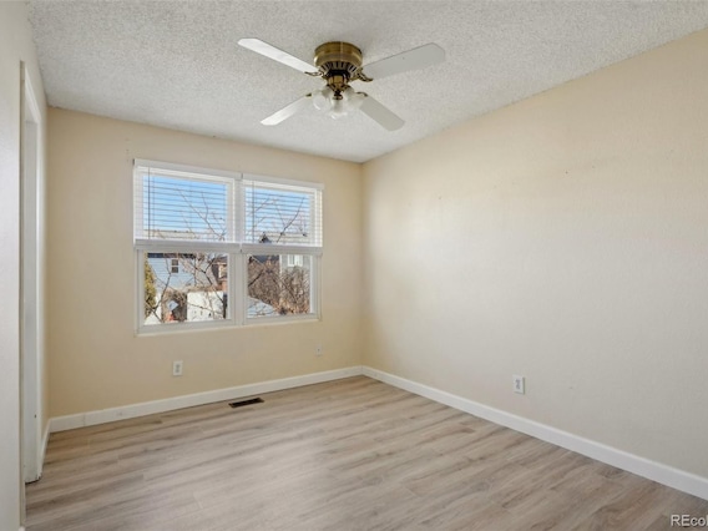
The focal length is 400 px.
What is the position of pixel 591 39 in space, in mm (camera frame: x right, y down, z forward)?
(1348, -1283, 2288)

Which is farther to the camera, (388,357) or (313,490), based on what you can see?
(388,357)

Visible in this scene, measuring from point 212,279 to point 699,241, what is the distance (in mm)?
3677

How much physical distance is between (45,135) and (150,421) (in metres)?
2.34

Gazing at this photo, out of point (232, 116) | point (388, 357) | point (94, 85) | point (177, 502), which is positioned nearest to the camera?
point (177, 502)

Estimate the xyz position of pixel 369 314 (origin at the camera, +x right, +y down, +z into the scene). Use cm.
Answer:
(18, 58, 470)

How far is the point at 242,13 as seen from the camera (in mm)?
2028

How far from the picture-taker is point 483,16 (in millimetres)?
2077

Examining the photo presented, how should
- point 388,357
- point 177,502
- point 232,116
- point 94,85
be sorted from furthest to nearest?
point 388,357 > point 232,116 > point 94,85 > point 177,502

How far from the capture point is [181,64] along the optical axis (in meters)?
2.50

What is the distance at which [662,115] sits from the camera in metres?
2.36

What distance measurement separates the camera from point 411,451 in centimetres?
274

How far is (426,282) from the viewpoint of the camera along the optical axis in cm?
394

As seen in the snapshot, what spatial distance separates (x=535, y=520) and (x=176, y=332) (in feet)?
10.1

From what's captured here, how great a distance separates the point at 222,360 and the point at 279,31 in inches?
113

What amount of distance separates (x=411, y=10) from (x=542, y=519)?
2.62m

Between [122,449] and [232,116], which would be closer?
[122,449]

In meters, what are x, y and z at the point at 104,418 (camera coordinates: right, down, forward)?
(-2.03, 1.24, 3.26)

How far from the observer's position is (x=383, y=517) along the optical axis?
2.02 m

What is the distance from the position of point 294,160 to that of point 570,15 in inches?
113

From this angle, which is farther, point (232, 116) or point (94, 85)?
point (232, 116)

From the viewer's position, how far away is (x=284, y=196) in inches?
170

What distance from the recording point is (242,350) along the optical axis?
3953mm
